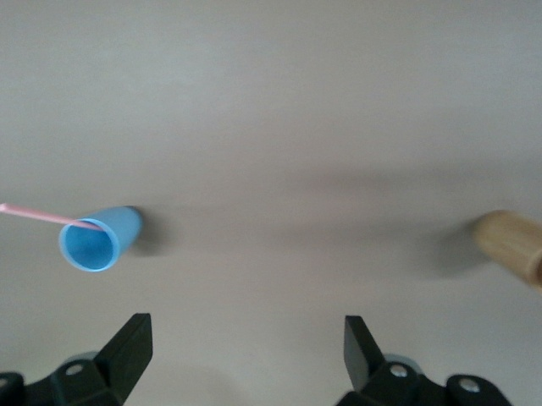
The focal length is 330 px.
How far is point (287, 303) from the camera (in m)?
0.56
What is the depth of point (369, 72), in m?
0.46
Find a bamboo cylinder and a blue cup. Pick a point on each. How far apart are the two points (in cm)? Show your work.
Bamboo cylinder: pixel (509, 237), depth ≈ 46.3 cm
Blue cup: pixel (91, 249), depth ≈ 48.6 cm
Gap across the image ≈ 60.9 cm
Depth gap = 48.6 − 46.3 = 2.3 cm
Total distance = √(gap across the image² + depth gap²) = √(60.9² + 2.3²) = 60.9 cm
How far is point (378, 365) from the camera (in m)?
0.11
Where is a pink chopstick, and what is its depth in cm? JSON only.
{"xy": [76, 223], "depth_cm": 43.7}
